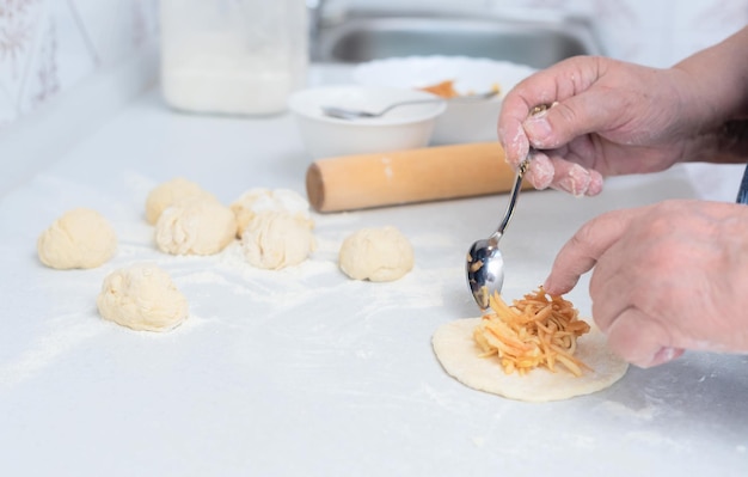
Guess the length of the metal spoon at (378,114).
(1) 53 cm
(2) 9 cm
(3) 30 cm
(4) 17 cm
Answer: (4)
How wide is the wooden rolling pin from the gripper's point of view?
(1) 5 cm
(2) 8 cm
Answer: (1)
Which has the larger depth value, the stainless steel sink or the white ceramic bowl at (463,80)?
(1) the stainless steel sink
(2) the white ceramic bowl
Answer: (1)
